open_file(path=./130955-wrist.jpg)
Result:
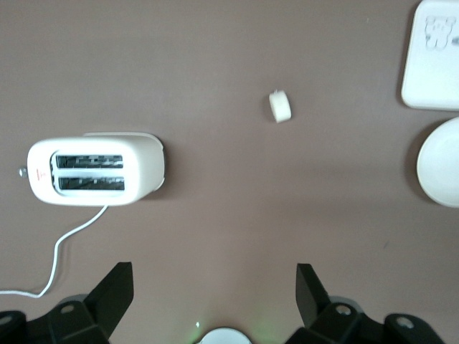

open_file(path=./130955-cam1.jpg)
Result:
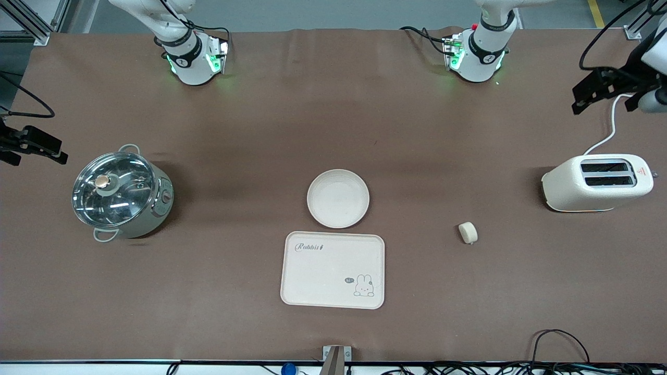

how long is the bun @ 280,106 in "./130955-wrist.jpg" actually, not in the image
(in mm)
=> 69 millimeters
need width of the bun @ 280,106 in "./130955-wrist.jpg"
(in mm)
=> 40 millimeters
